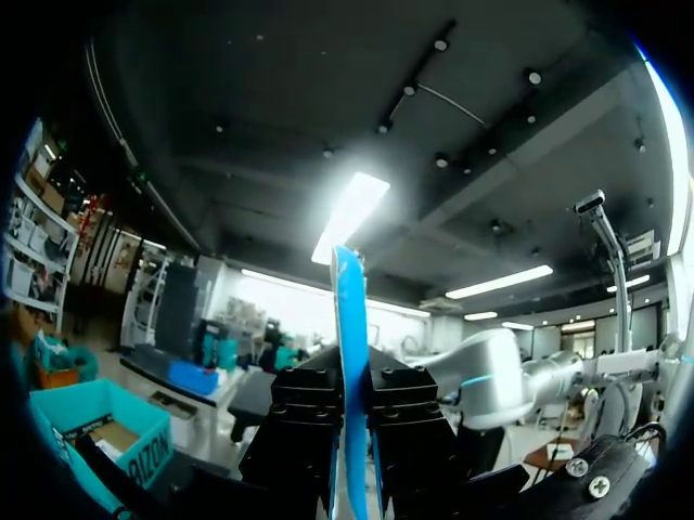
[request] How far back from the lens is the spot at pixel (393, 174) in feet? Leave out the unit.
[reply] 7.4
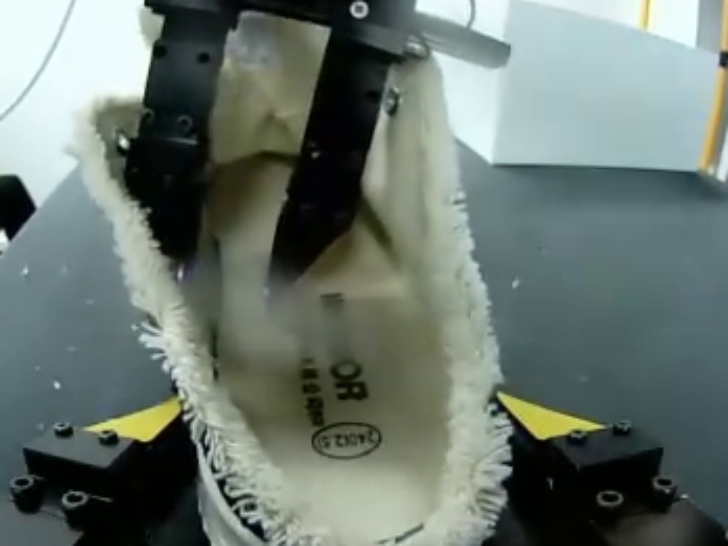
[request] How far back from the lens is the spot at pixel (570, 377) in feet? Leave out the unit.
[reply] 0.5
